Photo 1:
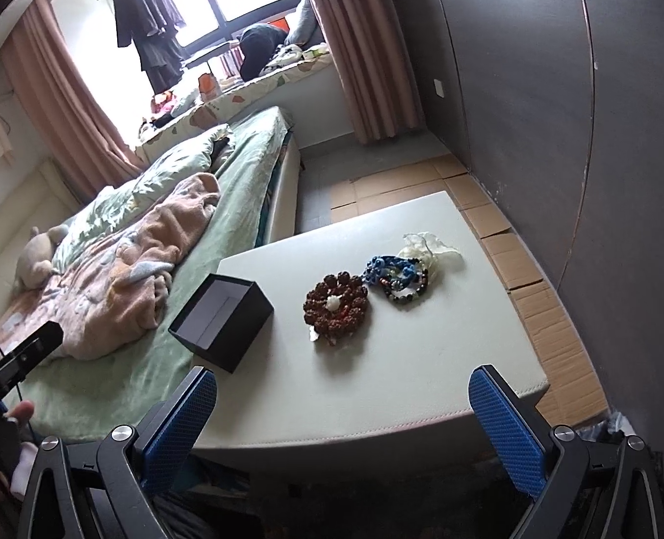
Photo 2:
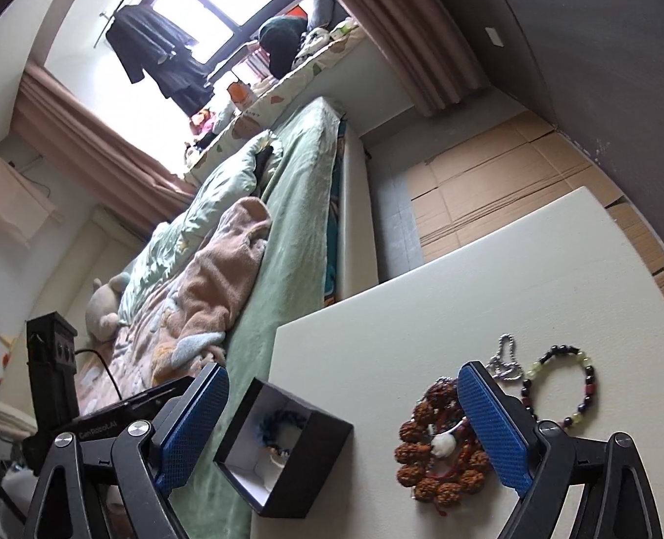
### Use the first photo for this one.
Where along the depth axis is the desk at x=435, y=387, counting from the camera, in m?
roughly 0.27 meters

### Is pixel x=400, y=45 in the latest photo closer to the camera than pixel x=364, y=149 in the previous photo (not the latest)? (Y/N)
Y

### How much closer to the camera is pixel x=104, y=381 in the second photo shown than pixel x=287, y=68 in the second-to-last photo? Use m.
0.47 meters

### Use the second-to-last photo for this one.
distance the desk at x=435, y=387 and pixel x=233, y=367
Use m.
roughly 0.25 meters

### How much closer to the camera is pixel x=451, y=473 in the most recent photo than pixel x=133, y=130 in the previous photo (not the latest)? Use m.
1.70 meters

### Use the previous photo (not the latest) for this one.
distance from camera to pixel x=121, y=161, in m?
roughly 1.67 meters

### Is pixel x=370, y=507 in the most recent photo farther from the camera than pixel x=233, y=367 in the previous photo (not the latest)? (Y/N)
N

